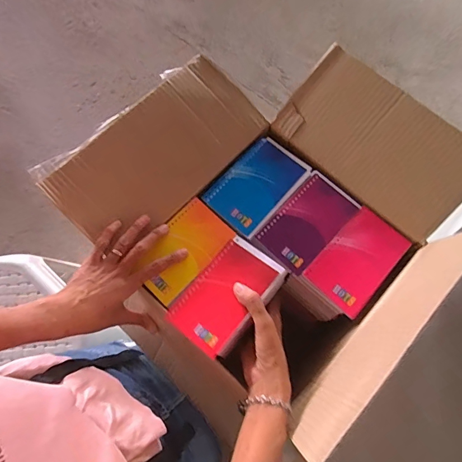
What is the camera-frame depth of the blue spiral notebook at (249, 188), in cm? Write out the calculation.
Edge pixels: (287, 151), (222, 219)
Actual size across the line of sight ≈ 13.5 cm
Size in the image = √((287 − 222)² + (219 − 151)²) = 94 px
Focal length ≈ 380 px
Depth = focal length × actual size / size in the image = 380 × 13.5 / 94 = 54.6 cm
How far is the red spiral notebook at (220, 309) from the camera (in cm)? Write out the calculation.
Edge pixels: (262, 253), (190, 341)
Actual size across the line of sight ≈ 14.2 cm
Size in the image = √((262 − 190)² + (341 − 253)²) = 114 px
Depth = focal length × actual size / size in the image = 380 × 14.2 / 114 = 47.3 cm
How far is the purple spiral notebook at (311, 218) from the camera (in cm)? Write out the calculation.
Edge pixels: (337, 188), (273, 258)
Actual size across the line of sight ≈ 13.1 cm
Size in the image = √((337 − 273)² + (258 − 188)²) = 95 px
Depth = focal length × actual size / size in the image = 380 × 13.1 / 95 = 52.4 cm
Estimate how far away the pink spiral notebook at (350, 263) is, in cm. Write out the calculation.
Edge pixels: (389, 225), (327, 298)
Actual size across the line of sight ≈ 12.8 cm
Size in the image = √((389 − 327)² + (298 − 225)²) = 96 px
Depth = focal length × actual size / size in the image = 380 × 12.8 / 96 = 50.7 cm
